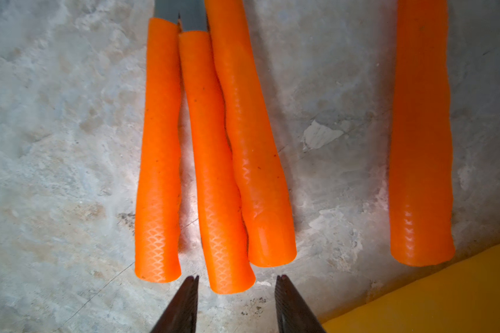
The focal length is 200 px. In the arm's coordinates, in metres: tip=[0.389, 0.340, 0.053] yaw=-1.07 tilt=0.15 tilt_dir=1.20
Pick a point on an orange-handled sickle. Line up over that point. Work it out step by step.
Orange-handled sickle: pixel (422, 244)
Spot straight below the gripper: (238, 247)
Offset right in the picture ≈ 0.098 m
Offset up in the picture ≈ 0.011 m
Picture right, in the arm's axes = (cos(yaw), sin(yaw)) = (cos(-1.07), sin(-1.07)) = (0.480, -0.877)
Picture up, in the arm's axes = (-sin(yaw), cos(yaw)) = (0.877, 0.480)
Move = offset right × picture right + offset up × picture up = 0.098 × (0.480, -0.877) + 0.011 × (0.877, 0.480) = (0.057, -0.081) m
Target = tip + move = (0.389, 0.340) + (0.057, -0.081) = (0.446, 0.259) m
Length of the move = √(0.057² + (-0.081)²) = 0.099 m
Already lined up (within 0.02 m)? 0.099 ≥ 0.02, so no
